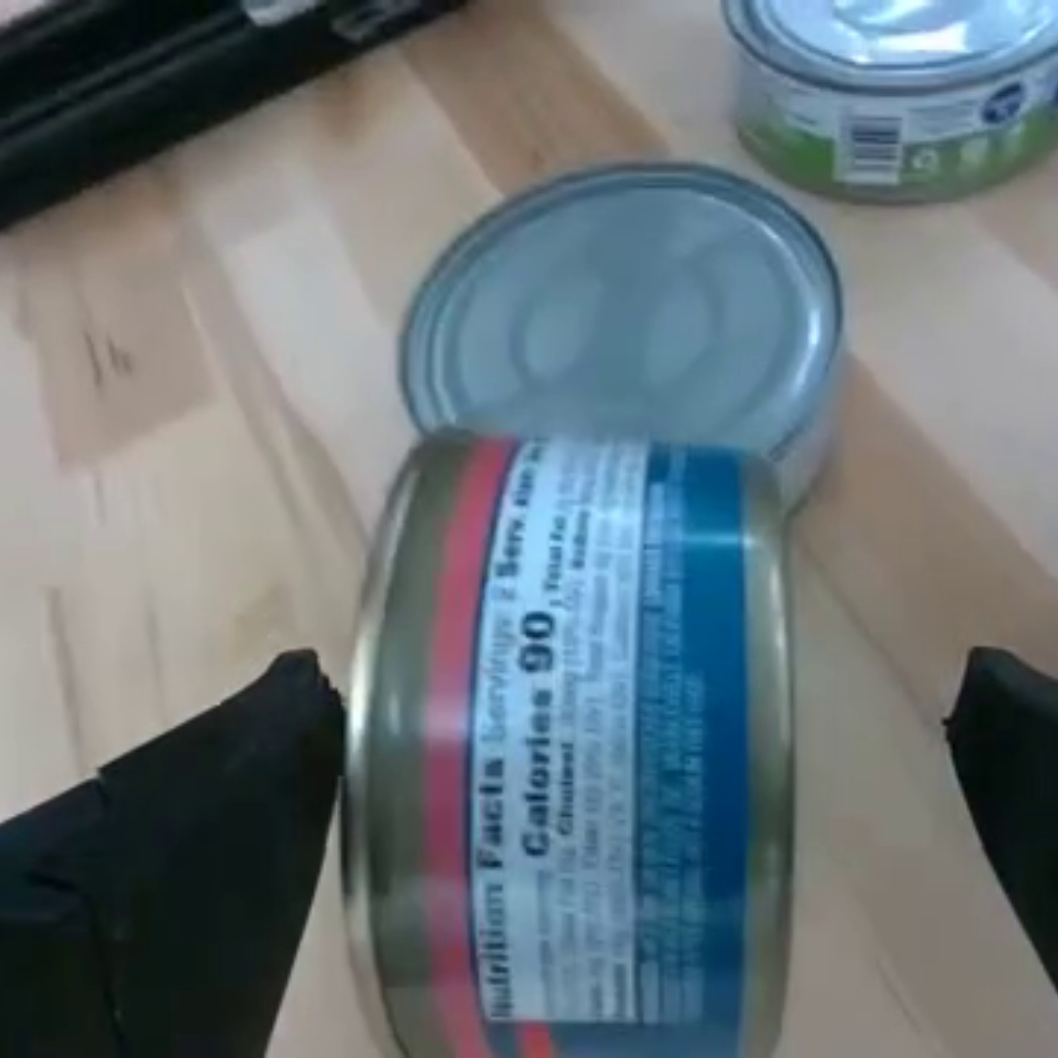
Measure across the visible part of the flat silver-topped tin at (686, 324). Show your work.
Actual size ≈ 8.3 cm
Opposite edges: (426, 275), (836, 353)
Apparent size = √((836 - 426)² + (353 - 275)²) = 417 px
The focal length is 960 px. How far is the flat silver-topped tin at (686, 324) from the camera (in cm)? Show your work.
Depth = focal length · actual size / apparent size = 960 · 8.3 / 417 = 19.1 cm
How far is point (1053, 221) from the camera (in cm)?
21.5
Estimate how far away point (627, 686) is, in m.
0.094
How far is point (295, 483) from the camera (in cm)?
21.9
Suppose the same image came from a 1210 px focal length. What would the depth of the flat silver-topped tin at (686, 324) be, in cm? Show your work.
Depth = focal length · actual size / apparent size = 1210 · 8.3 / 417 = 24.1 cm
